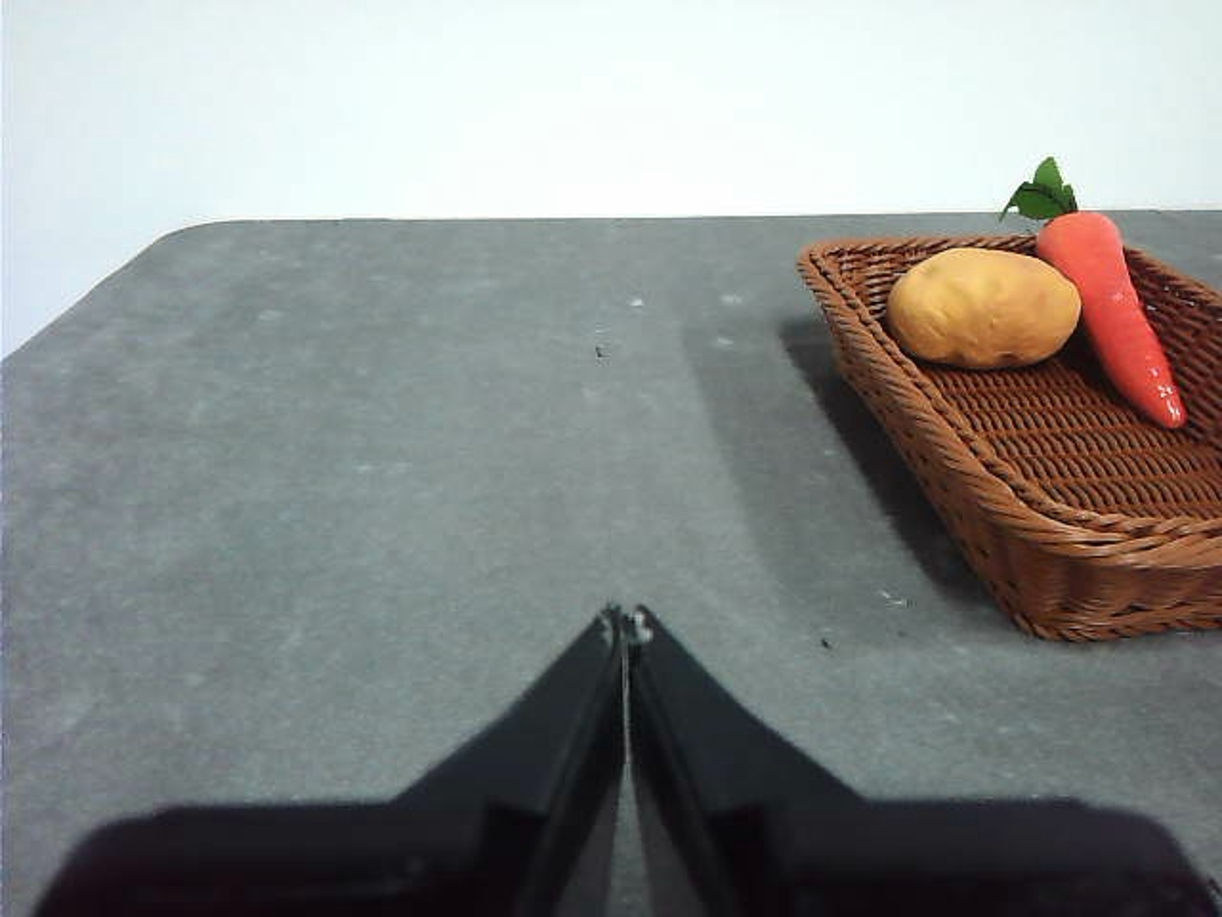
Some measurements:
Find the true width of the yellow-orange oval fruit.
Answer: 0.061 meters
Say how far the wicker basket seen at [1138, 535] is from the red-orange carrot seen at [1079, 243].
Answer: 0.261 meters
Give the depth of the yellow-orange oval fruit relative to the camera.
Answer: 0.434 meters
